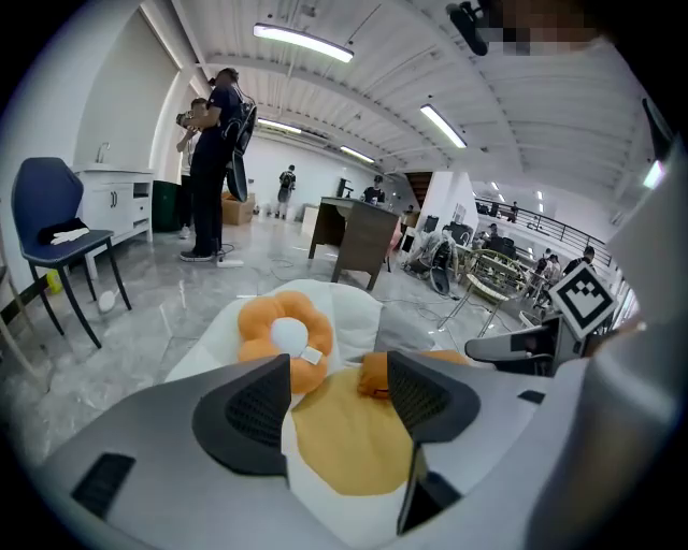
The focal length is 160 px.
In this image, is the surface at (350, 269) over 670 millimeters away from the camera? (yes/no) Yes.
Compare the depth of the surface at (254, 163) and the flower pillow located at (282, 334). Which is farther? The surface at (254, 163).
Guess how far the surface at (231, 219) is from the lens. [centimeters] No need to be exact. 256 centimeters.
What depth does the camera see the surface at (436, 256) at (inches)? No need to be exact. 91 inches.
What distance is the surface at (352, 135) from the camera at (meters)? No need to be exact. 3.63 meters.
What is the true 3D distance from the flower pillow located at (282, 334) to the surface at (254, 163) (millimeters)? 5479 millimeters.
